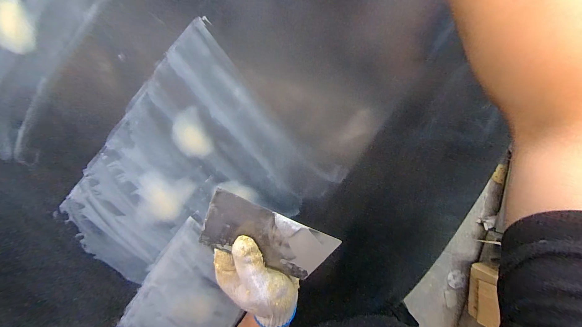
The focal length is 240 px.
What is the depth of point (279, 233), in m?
0.245
